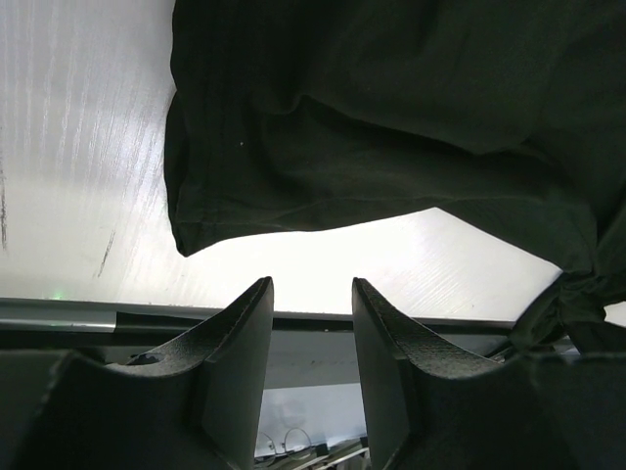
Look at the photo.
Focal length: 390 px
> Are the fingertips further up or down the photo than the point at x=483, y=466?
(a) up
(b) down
(a) up
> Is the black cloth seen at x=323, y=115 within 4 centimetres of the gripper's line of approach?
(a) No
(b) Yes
(a) No
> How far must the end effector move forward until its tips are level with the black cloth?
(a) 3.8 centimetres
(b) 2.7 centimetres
(a) 3.8 centimetres
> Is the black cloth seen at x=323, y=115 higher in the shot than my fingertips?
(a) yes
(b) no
(a) yes
